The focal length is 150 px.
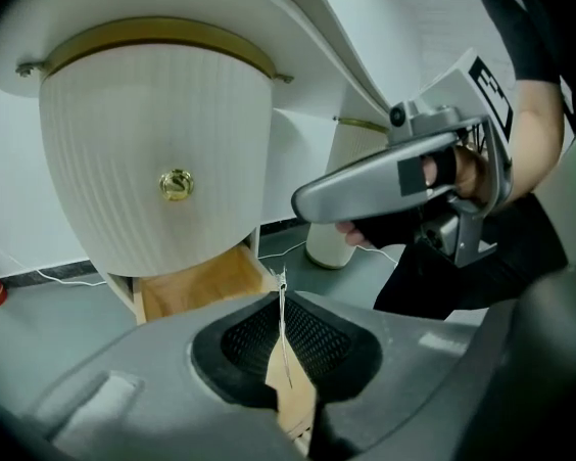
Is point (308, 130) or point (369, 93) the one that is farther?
point (308, 130)

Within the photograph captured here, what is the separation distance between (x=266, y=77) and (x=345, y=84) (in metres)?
0.16

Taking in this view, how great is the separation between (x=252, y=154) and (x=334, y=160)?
489 mm

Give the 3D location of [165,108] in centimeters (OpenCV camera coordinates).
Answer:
(-9.3, -9.1, 7.7)

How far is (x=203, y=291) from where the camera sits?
1.101ft

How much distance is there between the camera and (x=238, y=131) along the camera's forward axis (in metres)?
0.14

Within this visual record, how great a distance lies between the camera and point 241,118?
0.13 metres

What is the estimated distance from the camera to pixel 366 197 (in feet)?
0.27

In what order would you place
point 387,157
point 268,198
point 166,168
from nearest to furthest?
1. point 387,157
2. point 166,168
3. point 268,198

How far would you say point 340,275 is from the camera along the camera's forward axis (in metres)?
0.83

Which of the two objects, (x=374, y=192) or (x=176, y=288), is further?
(x=176, y=288)

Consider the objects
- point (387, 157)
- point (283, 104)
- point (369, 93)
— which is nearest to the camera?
point (387, 157)

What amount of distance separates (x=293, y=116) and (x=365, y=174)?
75.7cm

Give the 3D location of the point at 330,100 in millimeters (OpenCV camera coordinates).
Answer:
(113, -336, 315)

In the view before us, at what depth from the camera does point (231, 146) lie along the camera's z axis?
142 millimetres

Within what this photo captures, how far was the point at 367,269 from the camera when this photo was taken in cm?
87.2

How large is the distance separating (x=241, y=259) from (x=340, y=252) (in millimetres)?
580

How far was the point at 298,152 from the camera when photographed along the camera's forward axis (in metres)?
0.78

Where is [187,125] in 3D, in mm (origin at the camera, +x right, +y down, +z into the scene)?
(-84, -86, 97)

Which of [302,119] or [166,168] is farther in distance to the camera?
[302,119]

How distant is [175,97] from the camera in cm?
7.7

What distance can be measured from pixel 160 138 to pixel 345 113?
0.54 meters

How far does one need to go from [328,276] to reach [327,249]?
155 millimetres
